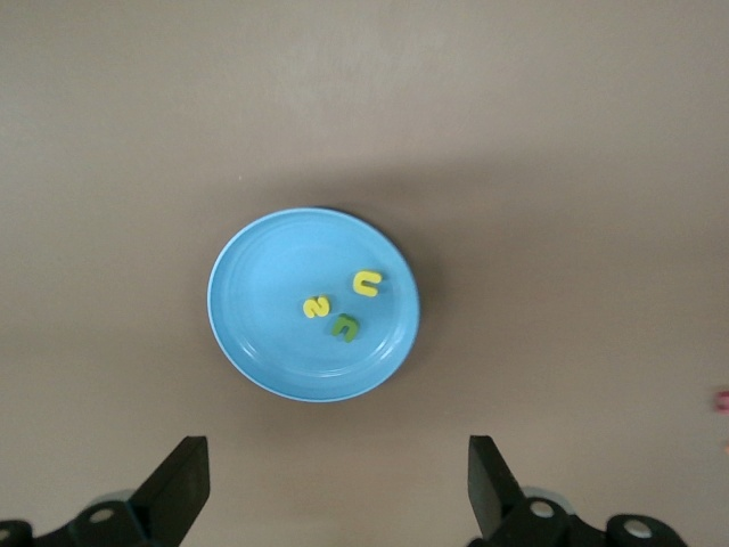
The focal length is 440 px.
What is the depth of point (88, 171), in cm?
39.7
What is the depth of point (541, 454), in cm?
49.2
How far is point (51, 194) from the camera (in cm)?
40.5
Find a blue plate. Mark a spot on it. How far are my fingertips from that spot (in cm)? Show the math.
Where the fingertips would meet: at (340, 445), depth ≈ 16.4 cm
Blue plate: at (297, 255), depth ≈ 41.4 cm
Ahead = object depth − fingertip depth = 41.4 − 16.4 = 25.0 cm
Right of the fingertips ≈ -5.5 cm
Down from the fingertips ≈ -8.3 cm
Total distance = √(ahead² + right² + down²) = √(25.0² + (-5.5)² + (-8.3)²) = 26.9 cm
